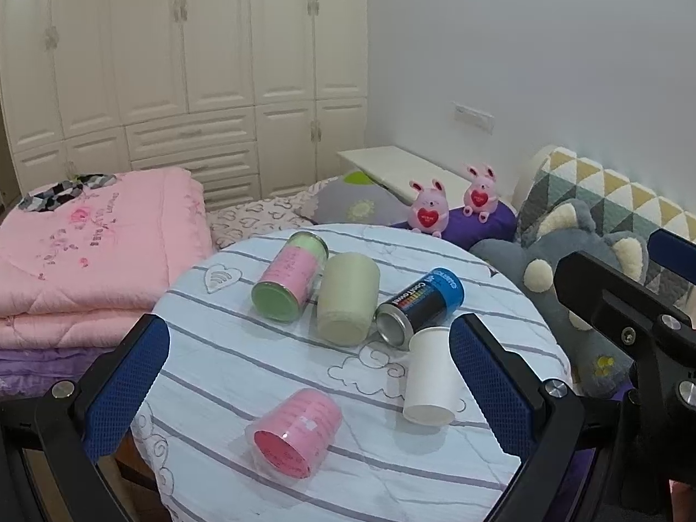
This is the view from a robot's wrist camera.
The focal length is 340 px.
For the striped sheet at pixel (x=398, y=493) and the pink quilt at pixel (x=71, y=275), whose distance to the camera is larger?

The pink quilt

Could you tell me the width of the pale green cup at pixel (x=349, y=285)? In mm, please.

Approx. 70 mm

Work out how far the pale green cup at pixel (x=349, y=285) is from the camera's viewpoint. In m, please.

Approx. 0.401 m

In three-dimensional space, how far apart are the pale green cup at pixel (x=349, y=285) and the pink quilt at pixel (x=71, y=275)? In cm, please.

Approx. 77.1 cm

